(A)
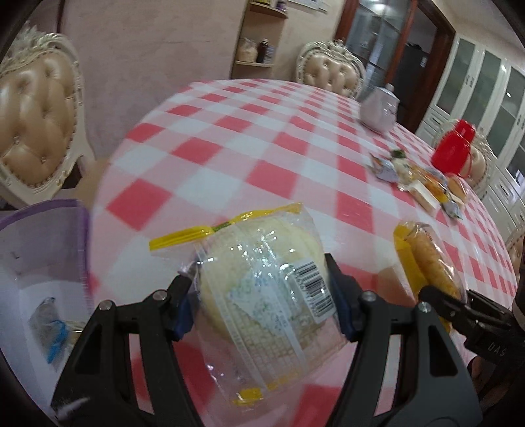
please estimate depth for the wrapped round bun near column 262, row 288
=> Around 76 mm.
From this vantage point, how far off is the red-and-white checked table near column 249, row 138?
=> 307 mm.
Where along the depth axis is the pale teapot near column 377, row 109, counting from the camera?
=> 478 mm from the camera.
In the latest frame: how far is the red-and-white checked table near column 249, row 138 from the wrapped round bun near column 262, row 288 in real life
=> It comes to 272 mm.
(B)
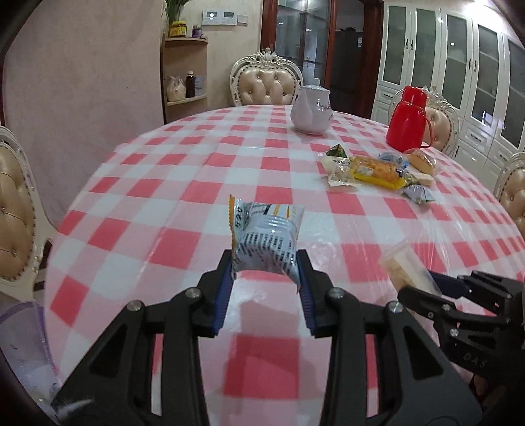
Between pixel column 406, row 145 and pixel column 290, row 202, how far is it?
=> They're about 531 mm apart.
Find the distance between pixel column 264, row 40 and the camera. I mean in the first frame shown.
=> It's about 857 mm away.
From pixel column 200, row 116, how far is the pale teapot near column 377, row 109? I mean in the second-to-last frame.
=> Estimated: 486 mm.
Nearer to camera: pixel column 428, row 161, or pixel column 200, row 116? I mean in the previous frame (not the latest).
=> I'd say pixel column 200, row 116.
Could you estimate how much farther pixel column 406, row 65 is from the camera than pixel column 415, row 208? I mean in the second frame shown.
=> Depth difference is 1182 mm.
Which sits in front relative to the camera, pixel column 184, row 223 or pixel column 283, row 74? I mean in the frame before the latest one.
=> Pixel column 184, row 223 is nearer.
